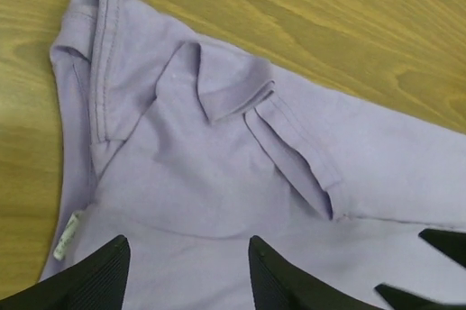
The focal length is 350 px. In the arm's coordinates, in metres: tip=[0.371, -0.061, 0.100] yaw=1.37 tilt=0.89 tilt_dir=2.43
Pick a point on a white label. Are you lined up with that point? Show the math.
White label: pixel (59, 252)
Where the gripper would land if lowered vertically: (125, 215)
Error right in the image ~ -0.038 m
Error up in the image ~ -0.020 m
Image right, in the arm's axes = (cos(yaw), sin(yaw)) = (cos(1.37), sin(1.37)) = (0.199, 0.980)
Image up, in the arm's axes = (-sin(yaw), cos(yaw)) = (-0.980, 0.199)
Move = error right * image right + error up * image up = -0.038 * (0.199, 0.980) + (-0.020) * (-0.980, 0.199) = (0.012, -0.041) m
Target = tip + move = (0.371, -0.061) + (0.012, -0.041) = (0.383, -0.102) m
Distance to move = sqrt(0.012**2 + (-0.041)**2) = 0.043 m
Lined up (within 0.02 m)? 0.043 >= 0.02, so no
